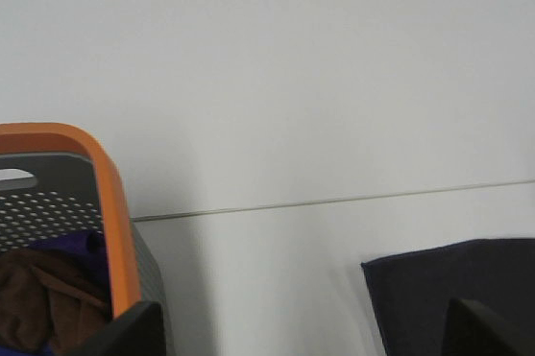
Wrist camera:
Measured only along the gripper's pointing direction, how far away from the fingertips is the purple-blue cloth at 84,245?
30.0 cm
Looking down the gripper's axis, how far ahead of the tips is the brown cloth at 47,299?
25.4 cm
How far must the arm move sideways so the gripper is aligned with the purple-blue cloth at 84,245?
Left 19.7 cm
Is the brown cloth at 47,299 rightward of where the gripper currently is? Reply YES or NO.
NO
